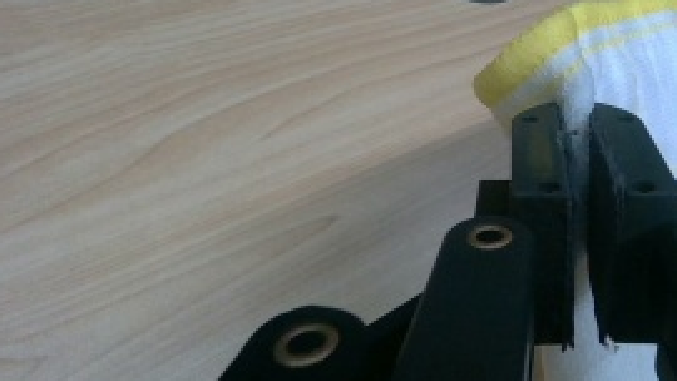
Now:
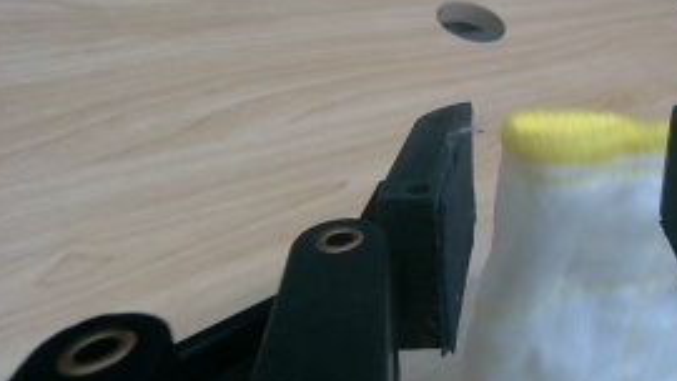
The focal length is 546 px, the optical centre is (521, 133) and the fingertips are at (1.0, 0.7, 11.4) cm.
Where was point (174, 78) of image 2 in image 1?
[117, 95]
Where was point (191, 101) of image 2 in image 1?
[138, 124]
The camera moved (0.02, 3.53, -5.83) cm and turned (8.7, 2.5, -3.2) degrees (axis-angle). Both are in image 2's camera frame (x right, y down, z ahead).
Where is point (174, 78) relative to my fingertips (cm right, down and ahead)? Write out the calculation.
In image 1: (117, 95)
Lens distortion: small
Corrected for the turn = (117, 95) rotated by (-8.7, -2.5, 3.2) degrees = (80, 154)
Shift in x = 80 - 174 = -94 px
Pixels from centre = 80 - 521 = -441 px
Depth = (focal length * move right - pixels from centre * move ahead) / shift = (546 * 0.02 - (-441) * (-5.83)) / (-94) = (10.92 - 2571.03) / (-94) = -2560.11 / (-94) = 27.2 cm
Right of the camera ≈ -17.5 cm
Down from the camera ≈ -2.8 cm
From the fingertips = (right, down, depth) - fingertips = (-17.5, -2.8, 27.2) - (1.0, 0.7, 11.4) = (-18.5, -3.5, 15.8) cm
Between the fingers? no
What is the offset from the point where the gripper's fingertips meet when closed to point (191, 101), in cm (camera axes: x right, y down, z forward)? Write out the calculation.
In image 1: (138, 124)
Lens distortion: small
Corrected for the turn = (138, 124) rotated by (-8.7, -2.5, 3.2) degrees = (98, 185)
Shift in x = 98 - 191 = -93 px
Pixels from centre = 98 - 521 = -423 px
Depth = (focal length * move right - pixels from centre * move ahead) / shift = (546 * 0.02 - (-423) * (-5.83)) / (-93) = (10.92 - 2466.09) / (-93) = -2455.17 / (-93) = 26.4 cm
Right of the camera ≈ -16.1 cm
Down from the camera ≈ -1.6 cm
From the fingertips = (right, down, depth) - fingertips = (-16.1, -1.6, 26.4) - (1.0, 0.7, 11.4) = (-17.1, -2.3, 15.0) cm
Between the fingers? no
